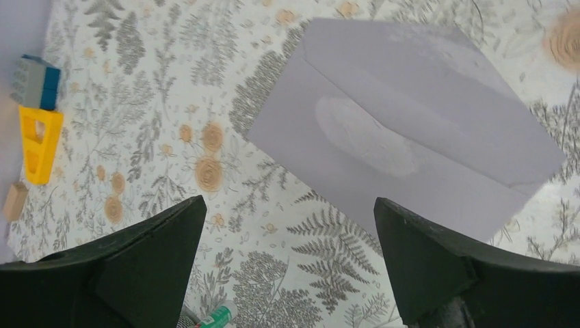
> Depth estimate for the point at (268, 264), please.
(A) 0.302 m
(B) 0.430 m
A
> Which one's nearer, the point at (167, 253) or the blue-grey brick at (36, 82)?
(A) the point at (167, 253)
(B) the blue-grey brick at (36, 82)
A
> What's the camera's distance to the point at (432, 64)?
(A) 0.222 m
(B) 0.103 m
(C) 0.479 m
A
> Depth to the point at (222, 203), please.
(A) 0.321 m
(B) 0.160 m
A
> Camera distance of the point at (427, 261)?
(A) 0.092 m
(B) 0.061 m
A
